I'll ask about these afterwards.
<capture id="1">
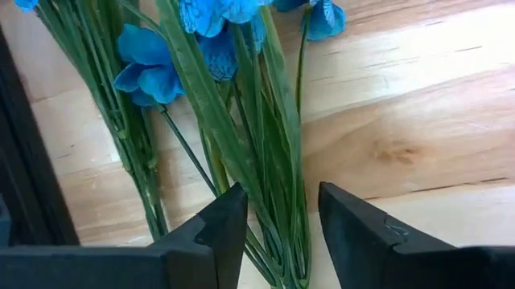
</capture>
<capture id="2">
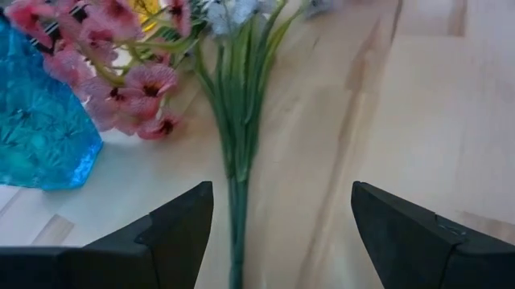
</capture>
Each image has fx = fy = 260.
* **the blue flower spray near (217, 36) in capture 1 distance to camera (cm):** 8.5
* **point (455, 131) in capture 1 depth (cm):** 9.5
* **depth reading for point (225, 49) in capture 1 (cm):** 8.7
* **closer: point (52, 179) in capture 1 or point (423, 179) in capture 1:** point (423, 179) in capture 1
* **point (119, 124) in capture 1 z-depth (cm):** 11.3
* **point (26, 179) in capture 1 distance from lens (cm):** 14.6
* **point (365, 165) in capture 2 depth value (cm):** 14.1
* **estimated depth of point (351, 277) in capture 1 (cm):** 7.6
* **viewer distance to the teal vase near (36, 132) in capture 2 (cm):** 14.7
